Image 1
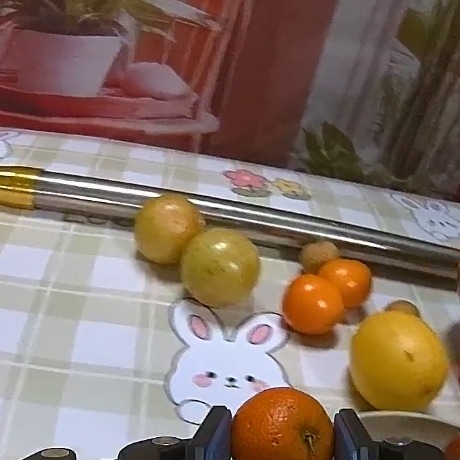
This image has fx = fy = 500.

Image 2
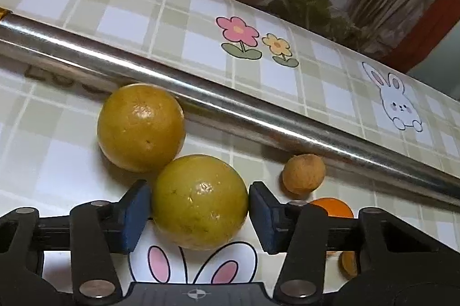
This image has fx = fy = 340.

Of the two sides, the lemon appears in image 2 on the left.
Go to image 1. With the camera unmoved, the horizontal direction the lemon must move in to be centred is left.
